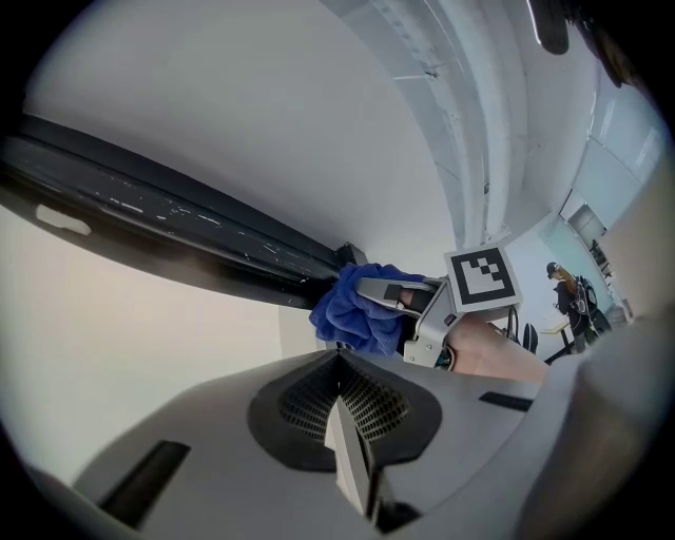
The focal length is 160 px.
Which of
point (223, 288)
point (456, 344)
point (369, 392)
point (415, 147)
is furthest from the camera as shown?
point (415, 147)

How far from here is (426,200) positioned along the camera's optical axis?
0.307m

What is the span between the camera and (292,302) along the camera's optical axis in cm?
21.7

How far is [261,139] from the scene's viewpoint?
165mm

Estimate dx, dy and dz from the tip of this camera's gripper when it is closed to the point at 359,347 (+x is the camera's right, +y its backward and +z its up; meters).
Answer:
(0.019, -0.101, -0.054)

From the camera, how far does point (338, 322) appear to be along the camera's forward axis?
8.16 inches

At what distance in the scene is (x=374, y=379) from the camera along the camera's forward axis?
67 mm

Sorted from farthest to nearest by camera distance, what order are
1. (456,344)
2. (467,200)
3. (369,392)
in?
(467,200)
(456,344)
(369,392)

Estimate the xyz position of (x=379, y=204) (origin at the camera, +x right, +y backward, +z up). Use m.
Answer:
(0.078, -0.298, 0.135)

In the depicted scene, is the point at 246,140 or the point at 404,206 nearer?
the point at 246,140

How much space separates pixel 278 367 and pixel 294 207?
0.261 meters

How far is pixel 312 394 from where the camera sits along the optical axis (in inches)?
2.84

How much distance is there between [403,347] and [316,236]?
10.52 inches

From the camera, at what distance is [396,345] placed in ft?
0.615

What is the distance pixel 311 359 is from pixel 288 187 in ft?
0.818

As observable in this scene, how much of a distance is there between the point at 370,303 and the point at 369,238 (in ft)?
0.720

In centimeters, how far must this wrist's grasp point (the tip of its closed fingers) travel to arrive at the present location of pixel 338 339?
11.2

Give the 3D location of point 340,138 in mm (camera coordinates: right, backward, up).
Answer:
(0, -187, 188)

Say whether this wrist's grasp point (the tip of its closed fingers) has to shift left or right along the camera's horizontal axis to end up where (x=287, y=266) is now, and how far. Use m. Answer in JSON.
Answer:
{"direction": "left", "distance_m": 0.075}

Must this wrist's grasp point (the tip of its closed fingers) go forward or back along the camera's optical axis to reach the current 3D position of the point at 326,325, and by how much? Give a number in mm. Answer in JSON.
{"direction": "forward", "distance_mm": 110}

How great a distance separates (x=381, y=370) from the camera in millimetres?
74

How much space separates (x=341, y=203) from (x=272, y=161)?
5.39 inches

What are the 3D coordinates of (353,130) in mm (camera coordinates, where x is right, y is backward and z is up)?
(20, -179, 198)

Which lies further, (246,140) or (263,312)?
(263,312)

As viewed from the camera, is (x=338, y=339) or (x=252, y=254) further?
(x=338, y=339)

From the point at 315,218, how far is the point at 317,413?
11.67 inches

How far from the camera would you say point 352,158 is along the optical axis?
21.6cm
